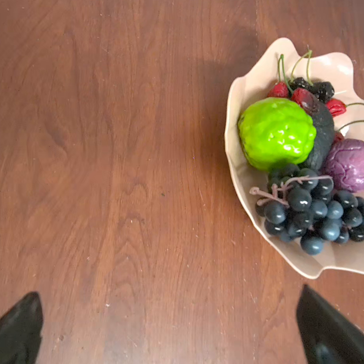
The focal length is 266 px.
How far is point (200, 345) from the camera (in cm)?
26.9
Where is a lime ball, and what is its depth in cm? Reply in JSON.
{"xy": [274, 138], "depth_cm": 27.6}
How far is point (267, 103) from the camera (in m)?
0.29
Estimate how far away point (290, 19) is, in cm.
42.6
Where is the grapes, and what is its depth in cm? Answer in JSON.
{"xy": [319, 208], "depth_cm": 24.0}
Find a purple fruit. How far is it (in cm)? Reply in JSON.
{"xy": [352, 164], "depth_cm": 30.7}
